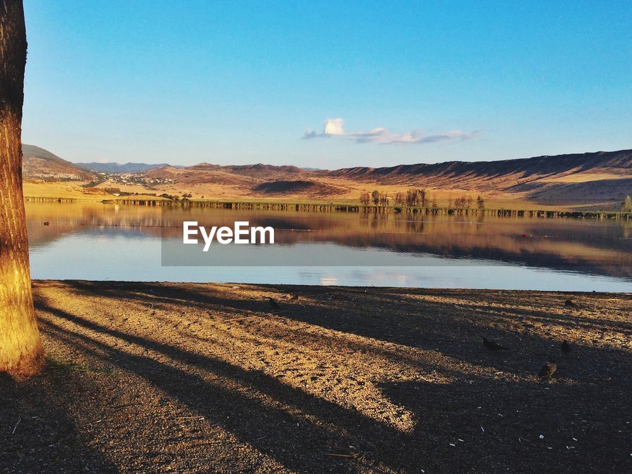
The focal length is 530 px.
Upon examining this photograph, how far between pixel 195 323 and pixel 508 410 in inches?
232

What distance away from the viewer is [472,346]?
9147 mm

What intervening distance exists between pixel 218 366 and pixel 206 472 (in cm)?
299

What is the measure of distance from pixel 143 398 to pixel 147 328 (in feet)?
12.1

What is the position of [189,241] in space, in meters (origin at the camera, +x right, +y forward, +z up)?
(-9.01, 37.23, -0.33)

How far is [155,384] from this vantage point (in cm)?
642

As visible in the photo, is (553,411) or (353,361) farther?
(353,361)

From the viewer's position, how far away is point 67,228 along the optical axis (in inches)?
1712

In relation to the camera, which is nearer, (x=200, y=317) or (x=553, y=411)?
(x=553, y=411)

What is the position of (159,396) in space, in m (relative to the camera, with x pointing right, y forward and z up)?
(-1.81, 6.03, -1.84)

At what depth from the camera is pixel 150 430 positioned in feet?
16.6

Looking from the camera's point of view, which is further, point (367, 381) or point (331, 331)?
point (331, 331)

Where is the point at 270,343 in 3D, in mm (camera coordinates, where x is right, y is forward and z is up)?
(-759, 8743, -1757)

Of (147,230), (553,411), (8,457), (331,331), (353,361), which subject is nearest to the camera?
(8,457)

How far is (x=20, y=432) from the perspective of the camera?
15.8 ft

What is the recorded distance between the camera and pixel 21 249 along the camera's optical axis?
19.8ft

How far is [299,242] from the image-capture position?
39.8 m

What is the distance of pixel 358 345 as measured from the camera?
8.89m

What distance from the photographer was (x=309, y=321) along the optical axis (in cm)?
1067

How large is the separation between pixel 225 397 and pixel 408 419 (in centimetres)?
206

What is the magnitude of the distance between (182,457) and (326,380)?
2669 millimetres

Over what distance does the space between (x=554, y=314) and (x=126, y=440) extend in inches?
409

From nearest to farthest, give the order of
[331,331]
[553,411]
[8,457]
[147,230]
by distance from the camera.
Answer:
[8,457]
[553,411]
[331,331]
[147,230]
